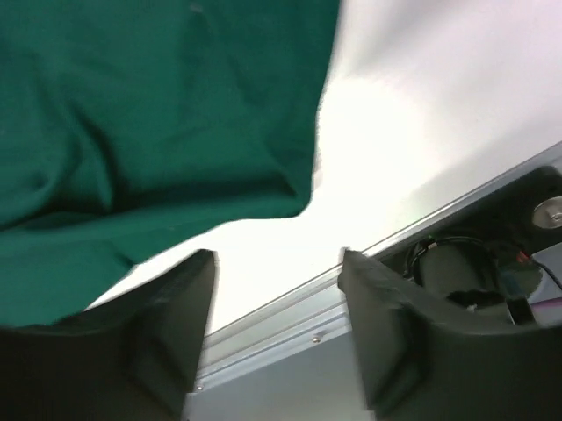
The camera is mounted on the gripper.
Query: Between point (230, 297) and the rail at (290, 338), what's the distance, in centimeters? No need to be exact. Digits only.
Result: 9
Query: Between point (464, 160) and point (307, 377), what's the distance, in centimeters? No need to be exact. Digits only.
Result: 35
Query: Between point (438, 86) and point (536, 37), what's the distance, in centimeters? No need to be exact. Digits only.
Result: 5
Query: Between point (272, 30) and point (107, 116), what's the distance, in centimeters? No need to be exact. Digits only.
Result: 14
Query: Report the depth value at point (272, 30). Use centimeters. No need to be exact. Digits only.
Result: 20
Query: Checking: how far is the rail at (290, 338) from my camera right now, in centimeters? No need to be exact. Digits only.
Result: 41
